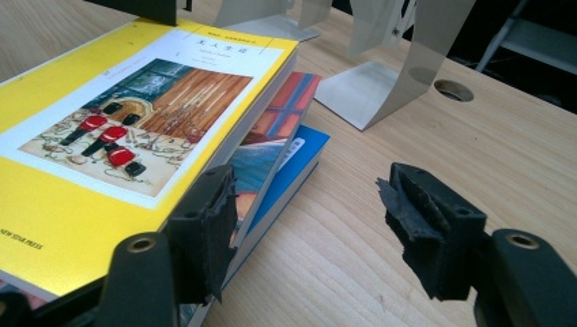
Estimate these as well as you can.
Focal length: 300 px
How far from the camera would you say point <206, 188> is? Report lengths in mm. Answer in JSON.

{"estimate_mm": 81}

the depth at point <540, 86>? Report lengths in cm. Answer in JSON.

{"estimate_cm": 174.3}

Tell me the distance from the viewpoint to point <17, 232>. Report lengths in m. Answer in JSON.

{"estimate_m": 0.116}

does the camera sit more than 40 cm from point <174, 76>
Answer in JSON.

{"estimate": false}

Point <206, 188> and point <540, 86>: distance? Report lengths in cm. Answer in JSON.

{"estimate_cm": 230.1}

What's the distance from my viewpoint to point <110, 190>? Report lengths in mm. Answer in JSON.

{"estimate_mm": 133}

